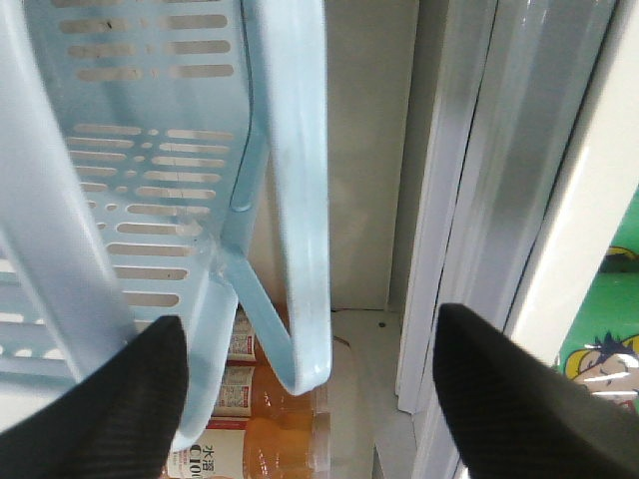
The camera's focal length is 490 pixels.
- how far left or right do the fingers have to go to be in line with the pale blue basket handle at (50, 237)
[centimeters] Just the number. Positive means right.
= -5.5
